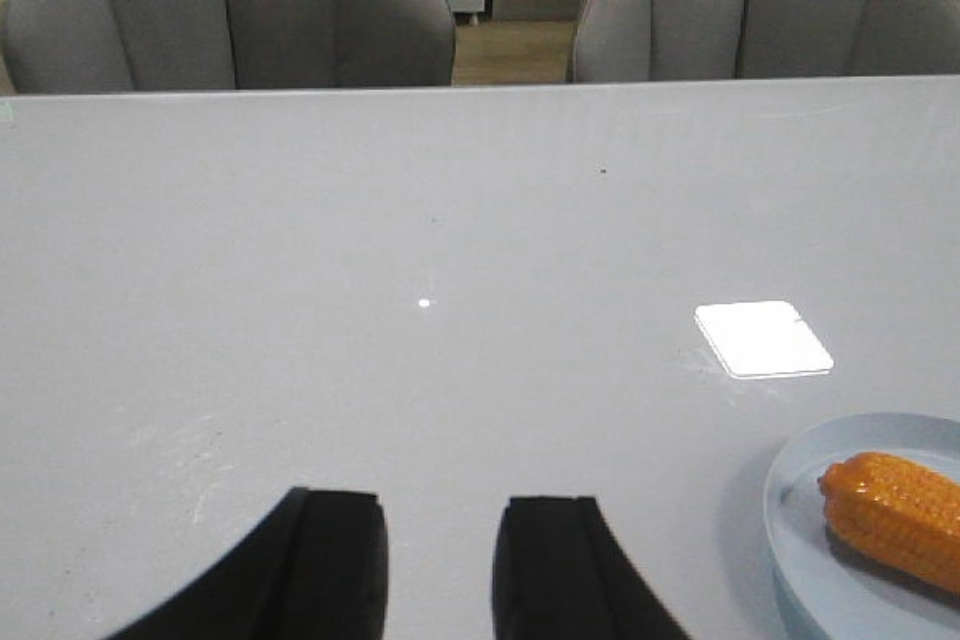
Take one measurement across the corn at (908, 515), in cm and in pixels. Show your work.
Actual span: about 4.7 cm
Endpoints: (888, 564), (928, 469)
Span in pixels = sqrt((928 - 888)^2 + (564 - 469)^2) = 103 px
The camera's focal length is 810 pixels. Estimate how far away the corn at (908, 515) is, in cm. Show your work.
Distance = focal length * actual span / span in pixels = 810 * 4.7 / 103 = 37.0 cm
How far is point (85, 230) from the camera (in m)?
0.587
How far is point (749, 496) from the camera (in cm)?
41.4
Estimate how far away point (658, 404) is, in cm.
46.5
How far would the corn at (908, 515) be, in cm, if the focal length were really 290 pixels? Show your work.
Distance = focal length * actual span / span in pixels = 290 * 4.7 / 103 = 13.2 cm
